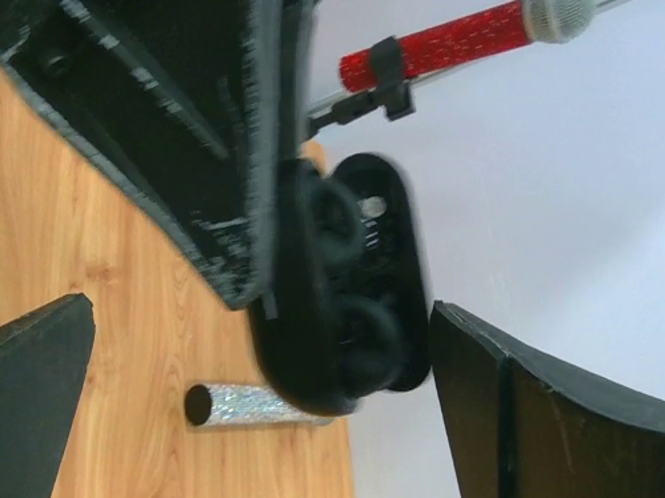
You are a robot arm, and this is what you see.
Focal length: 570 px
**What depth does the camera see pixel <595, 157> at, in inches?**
28.5 in.

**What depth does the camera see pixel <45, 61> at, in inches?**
4.9 in.

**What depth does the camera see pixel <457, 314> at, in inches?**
5.1 in.

